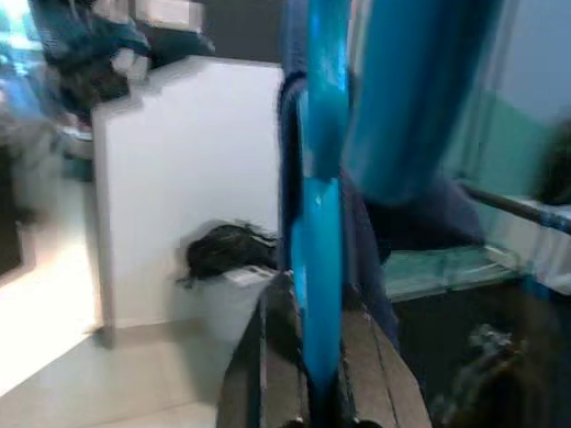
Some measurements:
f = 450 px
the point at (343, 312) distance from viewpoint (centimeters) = 8.2
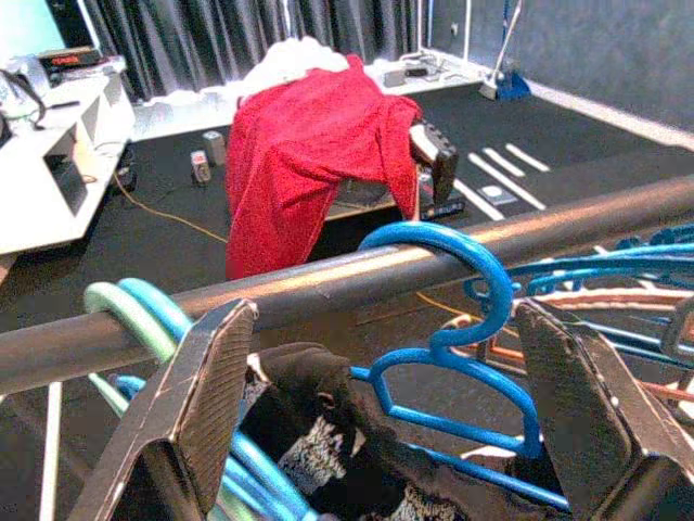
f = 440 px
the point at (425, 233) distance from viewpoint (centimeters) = 14.5
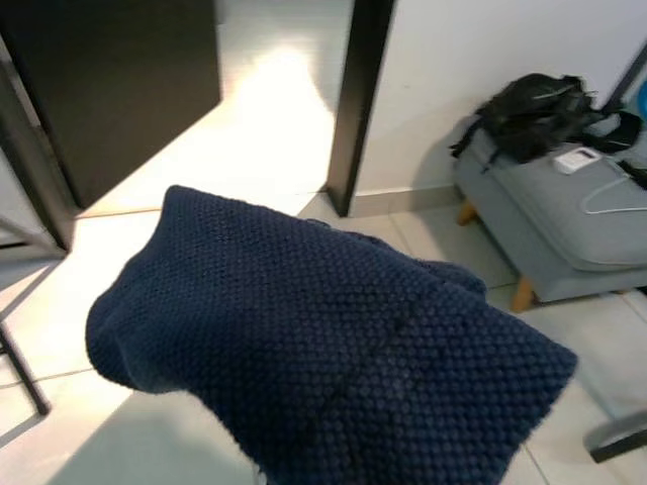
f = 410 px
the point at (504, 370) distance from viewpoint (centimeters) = 7.1
